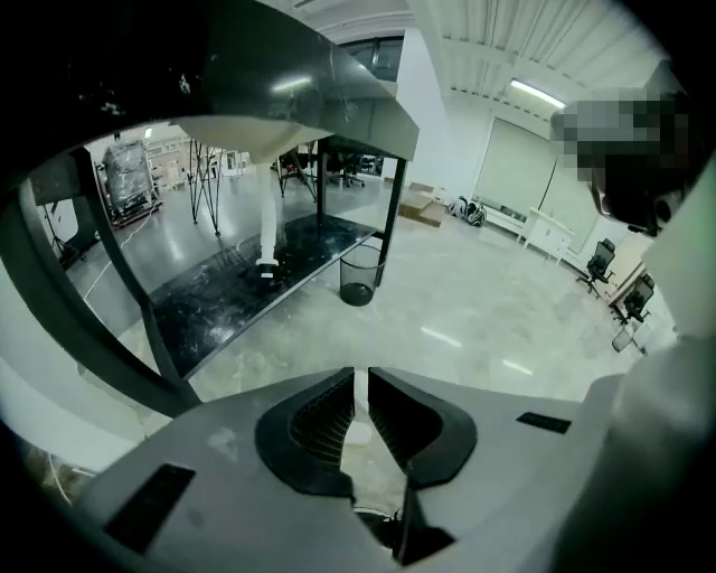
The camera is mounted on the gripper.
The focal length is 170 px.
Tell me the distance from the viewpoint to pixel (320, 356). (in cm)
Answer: I'd say 65.7 cm.
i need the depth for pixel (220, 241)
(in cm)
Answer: The depth is 73.3 cm.
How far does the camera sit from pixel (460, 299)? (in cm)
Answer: Depth: 106.9 cm.
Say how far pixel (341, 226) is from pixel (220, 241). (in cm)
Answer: That's roughly 65.8 cm.
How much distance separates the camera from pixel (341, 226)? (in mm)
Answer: Around 805 mm.
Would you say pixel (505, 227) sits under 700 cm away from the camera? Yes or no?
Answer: Yes.
